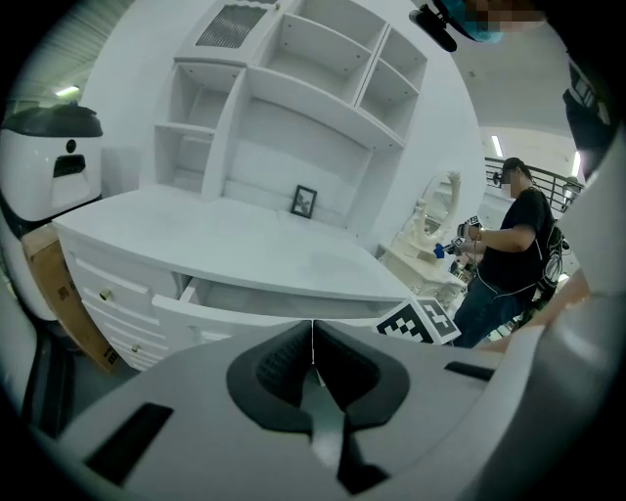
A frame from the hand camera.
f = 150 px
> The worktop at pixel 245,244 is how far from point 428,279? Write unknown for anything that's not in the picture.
around 956 mm
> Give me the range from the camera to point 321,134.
around 673 mm
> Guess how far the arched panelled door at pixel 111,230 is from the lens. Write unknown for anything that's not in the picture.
unknown
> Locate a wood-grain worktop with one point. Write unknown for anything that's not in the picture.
unknown
